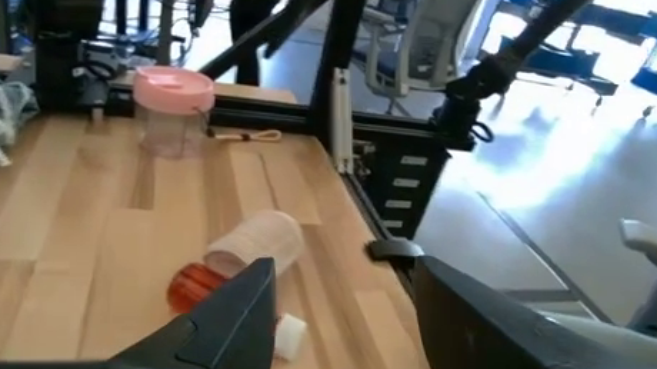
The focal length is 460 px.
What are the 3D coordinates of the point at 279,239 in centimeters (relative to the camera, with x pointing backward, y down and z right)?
(-39.9, 4.8, -4.3)

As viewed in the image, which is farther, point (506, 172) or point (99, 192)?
point (506, 172)

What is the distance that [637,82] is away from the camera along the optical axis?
4890mm

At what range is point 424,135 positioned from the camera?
80.6cm

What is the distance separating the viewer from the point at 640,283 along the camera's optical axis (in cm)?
253.0

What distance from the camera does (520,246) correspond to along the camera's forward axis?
258.0cm

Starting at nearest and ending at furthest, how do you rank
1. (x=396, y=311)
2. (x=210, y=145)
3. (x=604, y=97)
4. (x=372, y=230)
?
(x=396, y=311), (x=372, y=230), (x=210, y=145), (x=604, y=97)

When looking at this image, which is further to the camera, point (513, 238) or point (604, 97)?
point (604, 97)

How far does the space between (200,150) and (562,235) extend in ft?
9.008

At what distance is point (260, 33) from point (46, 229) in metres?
0.351

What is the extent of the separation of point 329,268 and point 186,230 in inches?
5.64

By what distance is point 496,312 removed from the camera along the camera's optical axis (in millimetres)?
76

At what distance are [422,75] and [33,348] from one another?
9.030 ft

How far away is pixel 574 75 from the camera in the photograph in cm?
493.5

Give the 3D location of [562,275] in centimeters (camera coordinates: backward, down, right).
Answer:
(-242.4, 47.0, 120.5)

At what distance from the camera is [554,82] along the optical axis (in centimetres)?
521.7

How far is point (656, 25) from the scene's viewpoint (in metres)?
4.632
